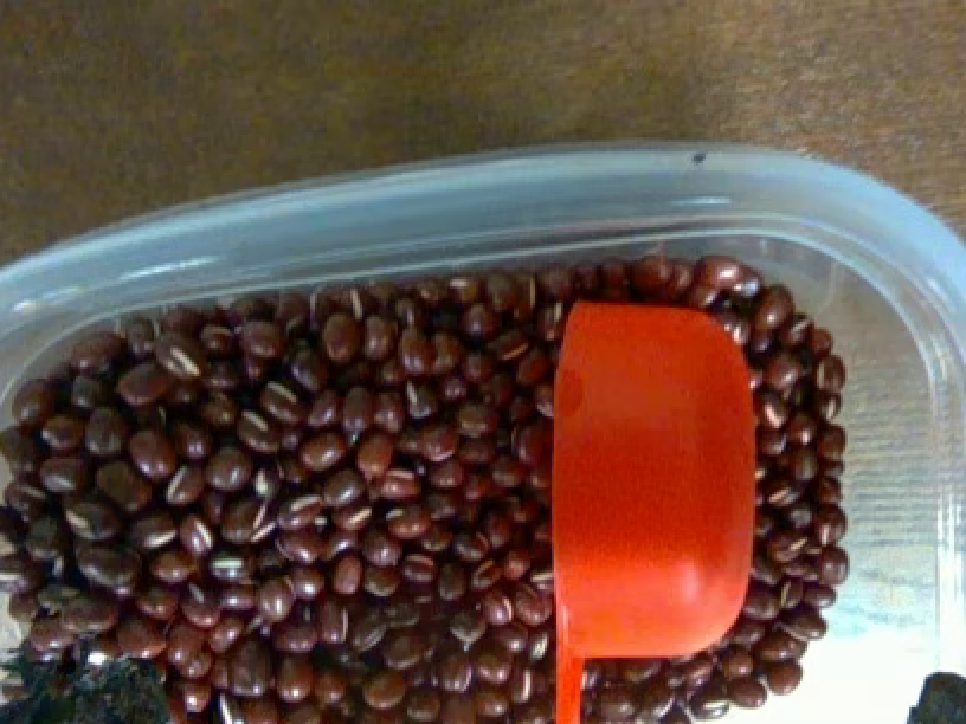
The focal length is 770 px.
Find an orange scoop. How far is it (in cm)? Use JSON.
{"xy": [652, 382], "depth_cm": 10.8}
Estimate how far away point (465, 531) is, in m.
0.130
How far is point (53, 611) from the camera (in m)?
0.114
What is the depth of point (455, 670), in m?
0.132
